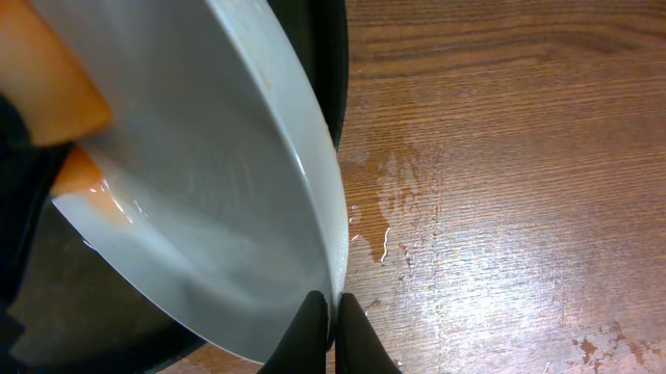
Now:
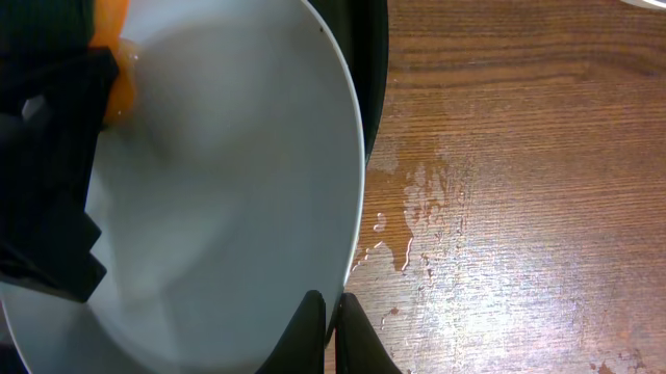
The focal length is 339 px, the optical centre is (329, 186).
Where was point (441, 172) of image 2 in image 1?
[413, 161]
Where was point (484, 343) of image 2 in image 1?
[468, 327]
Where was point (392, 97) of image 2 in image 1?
[358, 88]
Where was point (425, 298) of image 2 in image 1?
[405, 288]
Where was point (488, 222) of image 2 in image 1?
[463, 208]
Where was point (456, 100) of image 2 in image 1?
[422, 87]
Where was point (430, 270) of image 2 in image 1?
[409, 259]
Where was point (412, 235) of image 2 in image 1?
[388, 225]
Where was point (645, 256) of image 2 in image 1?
[618, 230]
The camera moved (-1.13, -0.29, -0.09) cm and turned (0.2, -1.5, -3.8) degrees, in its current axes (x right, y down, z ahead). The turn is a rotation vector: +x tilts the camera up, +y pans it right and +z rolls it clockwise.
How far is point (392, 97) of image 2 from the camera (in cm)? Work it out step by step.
Match in image 1: (358, 88)
Lens distortion: small
With the camera's turn undone = (358, 88) rotated by (-0.2, 1.5, 3.8) degrees = (373, 91)
Disparity in x = 373 − 392 = -19 px
Pixels from centre = 373 − 329 = 44 px
Depth = (focal length × move right − pixels from centre × move ahead) / disparity = (339 × (-1.13) − 44 × (-0.09)) / (-19) = (-383.07 − (-3.96)) / (-19) = -379.11 / (-19) = 20.0 cm
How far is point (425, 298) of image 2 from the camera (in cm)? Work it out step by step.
Match in image 1: (405, 288)
Lens distortion: small
With the camera's turn undone = (405, 288) rotated by (-0.2, 1.5, 3.8) degrees = (407, 295)
Disparity in x = 407 − 425 = -18 px
Pixels from centre = 407 − 329 = 78 px
Depth = (focal length × move right − pixels from centre × move ahead) / disparity = (339 × (-1.13) − 78 × (-0.09)) / (-18) = (-383.07 − (-7.02)) / (-18) = -376.05 / (-18) = 20.9 cm
